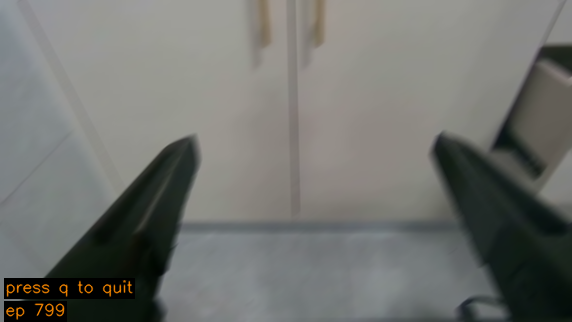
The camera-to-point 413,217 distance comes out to 784 mm.
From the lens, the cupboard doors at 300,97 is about 575 mm away.
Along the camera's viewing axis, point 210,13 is 484 mm out.
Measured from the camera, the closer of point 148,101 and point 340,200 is point 148,101.
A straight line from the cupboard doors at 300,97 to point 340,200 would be 289 mm long.
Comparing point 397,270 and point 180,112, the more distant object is point 397,270.
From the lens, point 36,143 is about 553 mm away.
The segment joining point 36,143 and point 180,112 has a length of 245 mm.
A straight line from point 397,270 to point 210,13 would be 717 mm long.
